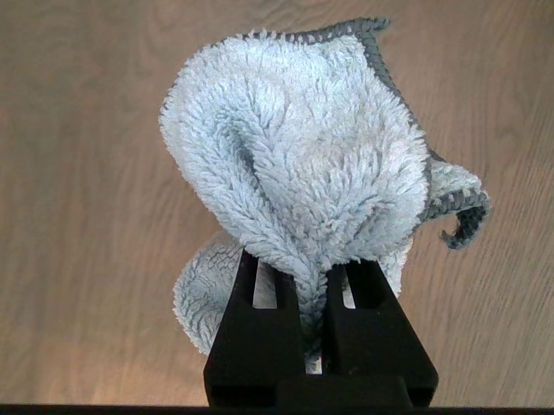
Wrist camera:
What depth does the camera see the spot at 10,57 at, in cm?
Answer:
roughly 28.1 centimeters
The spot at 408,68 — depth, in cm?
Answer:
roughly 32.0 centimeters
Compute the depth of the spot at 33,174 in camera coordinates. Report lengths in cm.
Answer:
roughly 30.0 centimeters
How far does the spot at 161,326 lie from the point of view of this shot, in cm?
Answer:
roughly 33.9 centimeters
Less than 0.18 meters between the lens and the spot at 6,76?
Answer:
no
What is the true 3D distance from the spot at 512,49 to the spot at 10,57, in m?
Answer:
roughly 0.407 meters
